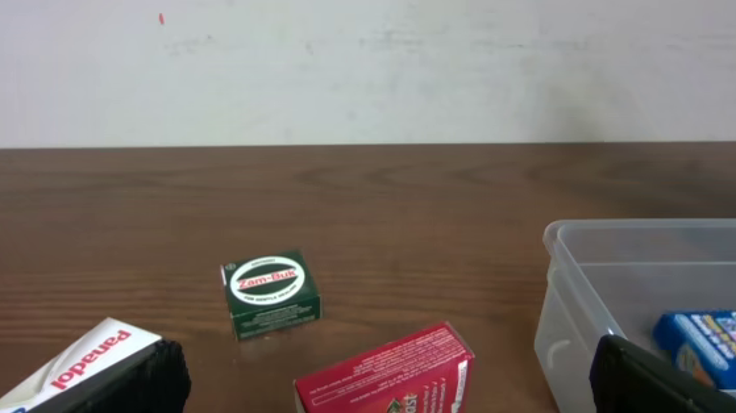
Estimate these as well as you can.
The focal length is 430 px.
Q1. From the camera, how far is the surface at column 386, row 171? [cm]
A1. 54.7

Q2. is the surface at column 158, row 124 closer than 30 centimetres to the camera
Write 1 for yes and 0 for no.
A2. 0

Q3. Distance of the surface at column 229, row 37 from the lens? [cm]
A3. 54.0

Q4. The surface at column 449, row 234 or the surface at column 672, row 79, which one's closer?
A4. surface at column 449, row 234

